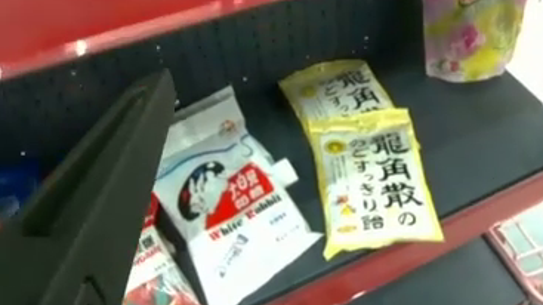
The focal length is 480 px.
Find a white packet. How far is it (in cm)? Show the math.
Pixel: (237, 219)
Edges: (177, 228), (274, 169)
Apparent size = √((274 - 177)² + (228 - 169)²) = 114 px
Actual size ≈ 12.3 cm
Depth = focal length · actual size / apparent size = 480 · 12.3 / 114 = 51.8 cm
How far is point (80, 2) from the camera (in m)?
0.192
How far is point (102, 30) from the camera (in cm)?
19.8
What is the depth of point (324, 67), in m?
0.706
